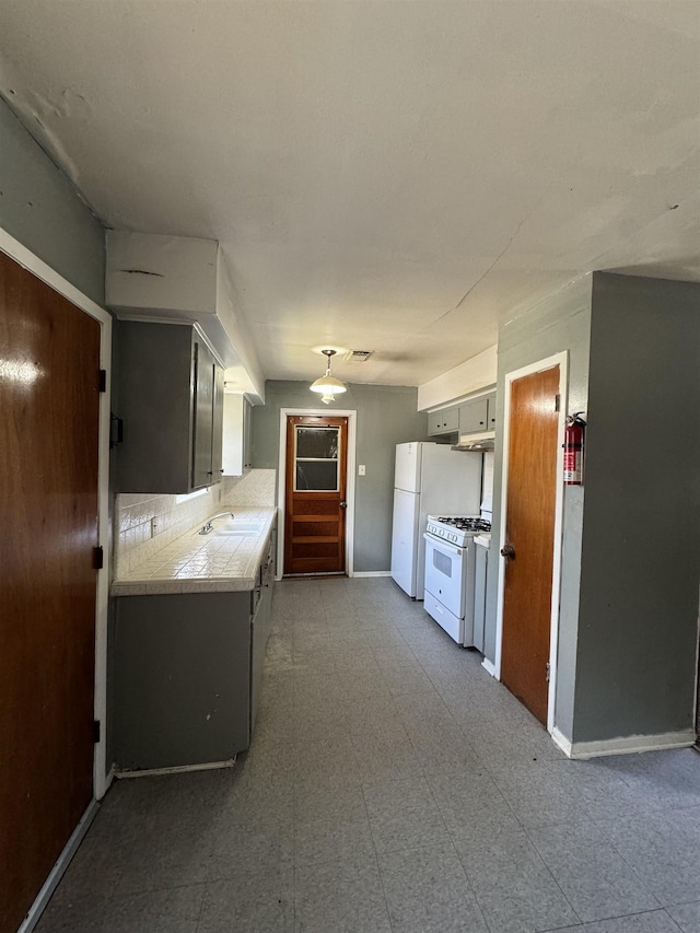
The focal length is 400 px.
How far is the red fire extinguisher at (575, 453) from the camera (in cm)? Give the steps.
Opposite edges: (575, 413), (571, 485)
Physical span ≈ 36.3 cm
Apparent span = √((575 − 571)² + (485 − 413)²) = 72 px
Depth = focal length × physical span ÷ apparent span = 400 × 36.3 ÷ 72 = 201.7 cm
